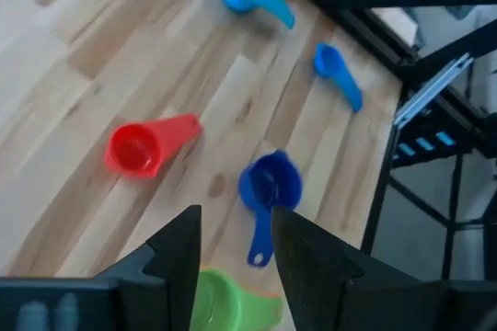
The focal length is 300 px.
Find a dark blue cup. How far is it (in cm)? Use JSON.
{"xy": [270, 183], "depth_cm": 40.4}
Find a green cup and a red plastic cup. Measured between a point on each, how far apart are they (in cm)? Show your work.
Green cup: at (231, 309), depth: about 31.5 cm
Red plastic cup: at (144, 142), depth: about 34.9 cm
Offset in the image plane: about 20.5 cm
Depth offset = 34.9 - 31.5 = 3.4 cm
Straight-line distance = sqrt(offset in the image plane^2 + depth offset^2) = sqrt(20.5^2 + 3.4^2) = 20.8 cm
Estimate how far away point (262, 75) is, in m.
0.460
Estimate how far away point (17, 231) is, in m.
0.291
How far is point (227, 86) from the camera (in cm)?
42.9
